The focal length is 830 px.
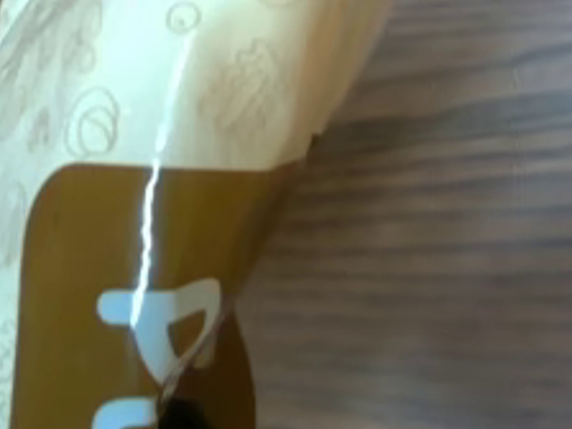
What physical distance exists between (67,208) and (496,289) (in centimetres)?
22.0

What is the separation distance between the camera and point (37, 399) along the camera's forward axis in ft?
0.237

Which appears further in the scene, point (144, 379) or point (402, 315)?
point (402, 315)

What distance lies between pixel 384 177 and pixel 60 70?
0.215 meters

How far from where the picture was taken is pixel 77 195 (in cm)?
6.9

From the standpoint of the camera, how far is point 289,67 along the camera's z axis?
0.238ft

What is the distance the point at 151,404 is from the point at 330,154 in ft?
0.714

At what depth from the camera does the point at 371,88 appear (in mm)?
282

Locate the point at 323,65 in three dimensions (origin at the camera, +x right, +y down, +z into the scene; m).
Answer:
(0.003, -0.013, 0.075)

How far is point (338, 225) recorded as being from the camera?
0.938 feet

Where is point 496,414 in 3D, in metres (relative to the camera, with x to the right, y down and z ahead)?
(0.060, 0.059, 0.275)

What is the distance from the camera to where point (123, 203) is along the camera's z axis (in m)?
0.069

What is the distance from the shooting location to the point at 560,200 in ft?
0.879

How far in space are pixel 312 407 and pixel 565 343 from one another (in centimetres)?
7.9

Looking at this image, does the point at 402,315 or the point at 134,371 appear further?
the point at 402,315

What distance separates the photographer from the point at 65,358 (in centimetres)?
7.1

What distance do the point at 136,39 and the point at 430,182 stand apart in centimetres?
21.7

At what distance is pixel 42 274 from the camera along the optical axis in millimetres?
71

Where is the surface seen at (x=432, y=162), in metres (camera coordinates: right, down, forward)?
(0.044, -0.017, 0.277)
